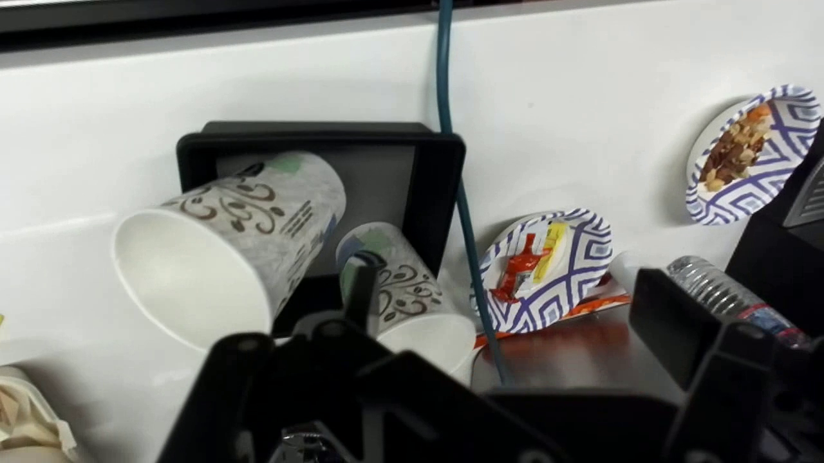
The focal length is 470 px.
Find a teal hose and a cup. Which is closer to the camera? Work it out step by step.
Teal hose: at (445, 97), depth ≈ 33.0 cm
Cup: at (215, 251), depth ≈ 21.6 cm
Comparison: 21.6 < 33.0
Closer to the camera: cup
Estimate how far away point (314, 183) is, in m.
0.279
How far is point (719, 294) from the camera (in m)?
0.514
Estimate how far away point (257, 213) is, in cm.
23.1
